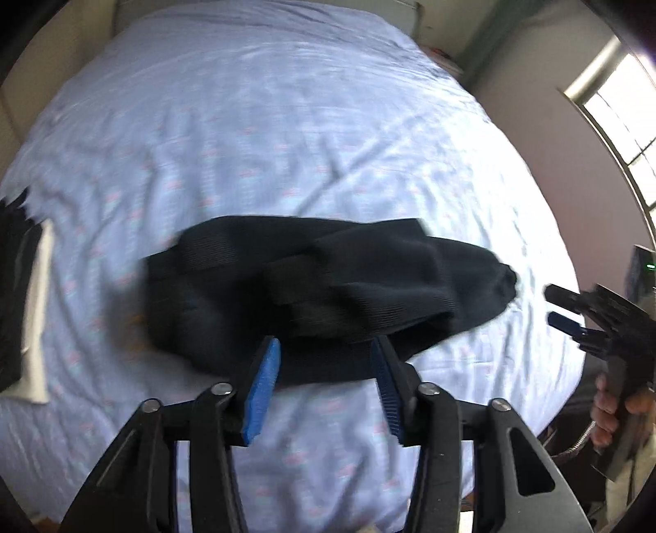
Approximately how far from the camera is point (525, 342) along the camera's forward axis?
1.130ft

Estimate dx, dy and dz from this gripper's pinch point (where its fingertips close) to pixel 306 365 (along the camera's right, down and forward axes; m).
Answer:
(-0.017, 0.049, 0.095)

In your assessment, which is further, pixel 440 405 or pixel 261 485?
pixel 261 485

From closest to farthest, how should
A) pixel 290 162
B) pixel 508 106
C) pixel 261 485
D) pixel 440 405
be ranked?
pixel 440 405 → pixel 261 485 → pixel 290 162 → pixel 508 106

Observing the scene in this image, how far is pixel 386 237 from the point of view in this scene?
247 millimetres

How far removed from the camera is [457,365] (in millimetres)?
295

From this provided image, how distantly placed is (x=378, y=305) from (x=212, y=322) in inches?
5.63

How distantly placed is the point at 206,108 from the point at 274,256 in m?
0.33

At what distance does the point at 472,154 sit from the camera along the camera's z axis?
491 mm

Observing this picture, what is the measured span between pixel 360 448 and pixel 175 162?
1.428ft

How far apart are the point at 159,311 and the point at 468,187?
54.3cm

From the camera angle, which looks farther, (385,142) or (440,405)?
(385,142)

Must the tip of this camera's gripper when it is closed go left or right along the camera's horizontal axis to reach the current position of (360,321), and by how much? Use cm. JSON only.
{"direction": "right", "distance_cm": 3.0}

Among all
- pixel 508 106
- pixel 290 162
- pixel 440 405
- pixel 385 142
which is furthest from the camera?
pixel 508 106

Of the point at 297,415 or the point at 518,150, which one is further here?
the point at 518,150

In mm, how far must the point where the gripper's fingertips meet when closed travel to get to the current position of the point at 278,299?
95

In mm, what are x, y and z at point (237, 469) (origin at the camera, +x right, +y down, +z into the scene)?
(-92, 204, 195)

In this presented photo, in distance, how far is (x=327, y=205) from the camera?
31.9 cm

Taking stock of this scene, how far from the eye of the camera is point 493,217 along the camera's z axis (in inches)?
16.55

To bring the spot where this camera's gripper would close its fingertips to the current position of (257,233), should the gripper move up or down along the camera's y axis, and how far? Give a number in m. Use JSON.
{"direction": "up", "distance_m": 0.075}

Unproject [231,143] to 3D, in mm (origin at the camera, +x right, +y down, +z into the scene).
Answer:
(-136, -194, 314)

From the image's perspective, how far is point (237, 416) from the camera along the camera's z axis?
0.07m

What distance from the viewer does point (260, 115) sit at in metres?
0.35

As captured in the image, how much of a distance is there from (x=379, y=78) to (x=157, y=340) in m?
0.74

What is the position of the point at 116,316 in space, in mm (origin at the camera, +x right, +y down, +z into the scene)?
(-231, 45, 205)

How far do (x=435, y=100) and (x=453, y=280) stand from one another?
23.76 inches

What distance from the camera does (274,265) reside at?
226mm
